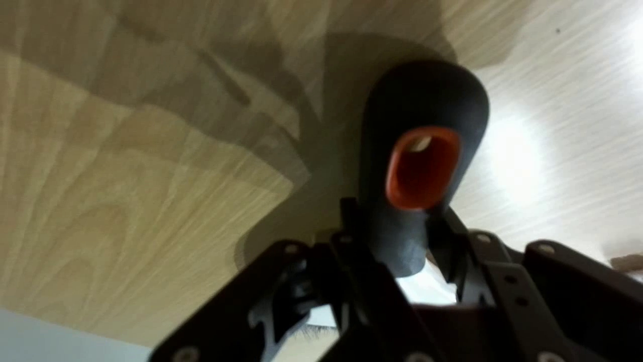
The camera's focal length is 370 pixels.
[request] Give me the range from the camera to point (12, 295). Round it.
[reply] 37 centimeters
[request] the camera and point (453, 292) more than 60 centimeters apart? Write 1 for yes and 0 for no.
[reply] 0
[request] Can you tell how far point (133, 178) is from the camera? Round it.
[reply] 18 centimeters
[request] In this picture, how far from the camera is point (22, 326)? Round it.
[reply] 48 centimeters
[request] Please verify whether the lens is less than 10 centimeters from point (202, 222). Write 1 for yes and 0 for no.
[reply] 0
